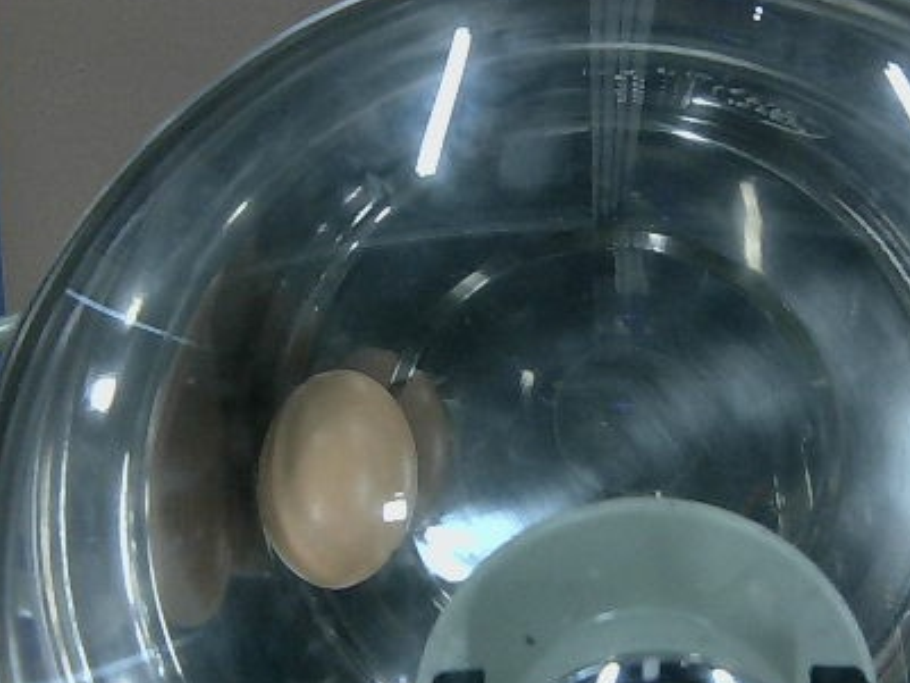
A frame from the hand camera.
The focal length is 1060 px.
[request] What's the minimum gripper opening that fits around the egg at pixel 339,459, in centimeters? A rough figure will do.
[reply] 4 centimeters
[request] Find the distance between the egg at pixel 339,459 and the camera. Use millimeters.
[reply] 274 millimeters
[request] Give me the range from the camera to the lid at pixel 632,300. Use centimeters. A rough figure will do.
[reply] 31 centimeters
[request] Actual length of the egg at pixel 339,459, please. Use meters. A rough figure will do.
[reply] 0.06 meters
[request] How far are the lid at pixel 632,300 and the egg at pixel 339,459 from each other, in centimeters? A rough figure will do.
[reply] 9 centimeters
